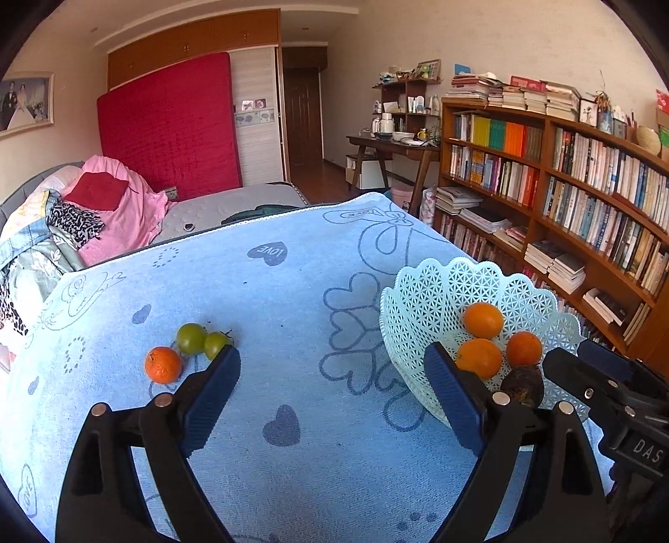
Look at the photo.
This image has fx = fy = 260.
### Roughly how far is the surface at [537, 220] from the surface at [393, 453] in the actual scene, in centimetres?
134.4 centimetres

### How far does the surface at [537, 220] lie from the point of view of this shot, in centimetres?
97.0 centimetres

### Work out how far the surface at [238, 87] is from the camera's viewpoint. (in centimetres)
240.2 centimetres

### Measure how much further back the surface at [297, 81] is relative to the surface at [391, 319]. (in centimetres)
403.4 centimetres

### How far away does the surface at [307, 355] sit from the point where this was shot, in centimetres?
23.9 centimetres

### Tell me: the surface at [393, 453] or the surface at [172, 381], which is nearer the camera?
The surface at [393, 453]

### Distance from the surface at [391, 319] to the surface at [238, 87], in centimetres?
344.2 centimetres

